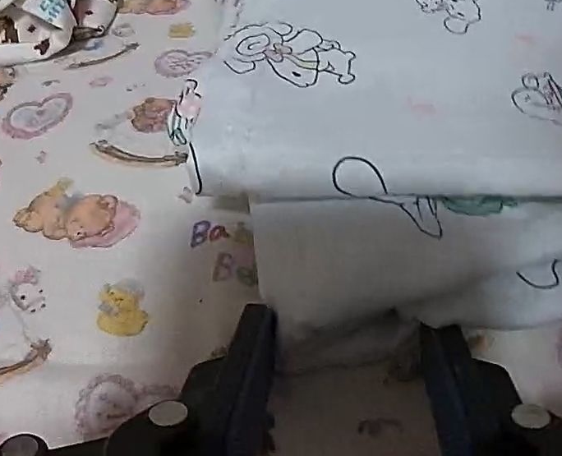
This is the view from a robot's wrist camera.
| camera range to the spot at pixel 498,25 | 19.4 cm. |
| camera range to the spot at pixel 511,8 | 20.4 cm. |
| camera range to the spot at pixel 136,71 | 22.5 cm. |
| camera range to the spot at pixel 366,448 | 11.0 cm. |
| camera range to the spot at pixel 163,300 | 14.1 cm. |
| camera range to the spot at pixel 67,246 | 15.6 cm. |
